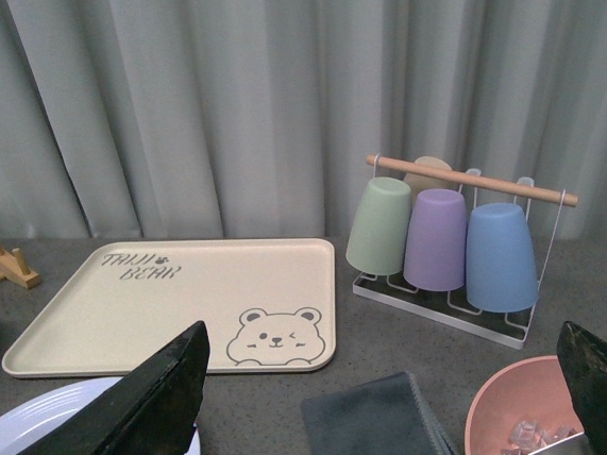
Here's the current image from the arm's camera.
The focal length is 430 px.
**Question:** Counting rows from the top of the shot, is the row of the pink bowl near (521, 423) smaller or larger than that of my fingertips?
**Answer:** The row number is larger for the pink bowl near (521, 423).

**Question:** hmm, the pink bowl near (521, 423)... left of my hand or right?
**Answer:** The answer is right.

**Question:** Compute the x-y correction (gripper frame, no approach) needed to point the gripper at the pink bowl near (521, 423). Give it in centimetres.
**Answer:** Shift 14.9 centimetres right and 25.5 centimetres down.

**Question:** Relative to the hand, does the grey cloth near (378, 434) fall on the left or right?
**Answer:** The grey cloth near (378, 434)? right.

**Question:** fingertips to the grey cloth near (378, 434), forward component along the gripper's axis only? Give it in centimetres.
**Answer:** About 17.4 centimetres.

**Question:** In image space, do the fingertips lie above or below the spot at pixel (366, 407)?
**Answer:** In the camera image, the fingertips are above the spot at pixel (366, 407).

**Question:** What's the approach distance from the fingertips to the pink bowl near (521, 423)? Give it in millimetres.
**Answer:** About 161 millimetres.

